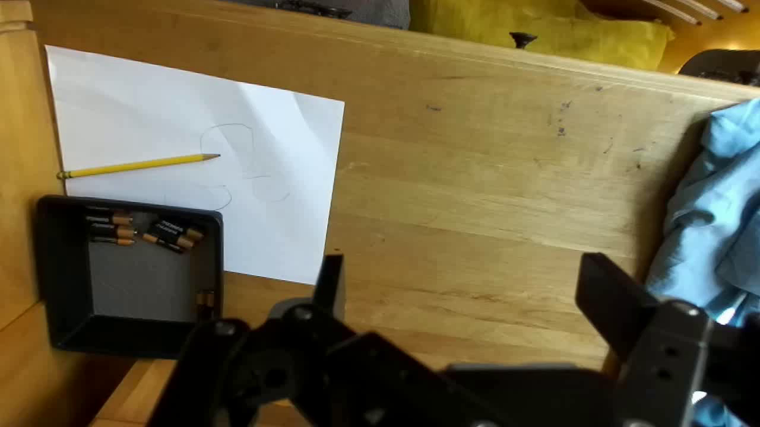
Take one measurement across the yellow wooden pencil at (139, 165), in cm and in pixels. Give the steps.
Physical size ≈ 17.7 cm
Edge pixels: (57, 176), (219, 155)
Size in pixels = sqrt((219 - 57)^2 + (176 - 155)^2) = 163 px
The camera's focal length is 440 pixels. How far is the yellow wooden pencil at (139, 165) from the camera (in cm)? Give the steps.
Distance from the camera = focal length * physical size / size in pixels = 440 * 17.7 / 163 = 47.8 cm
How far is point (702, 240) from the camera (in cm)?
46.0
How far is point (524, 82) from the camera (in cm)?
42.3
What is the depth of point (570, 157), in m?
0.455
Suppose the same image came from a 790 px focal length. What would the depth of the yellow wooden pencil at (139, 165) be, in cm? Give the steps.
Distance from the camera = focal length * physical size / size in pixels = 790 * 17.7 / 163 = 85.8 cm
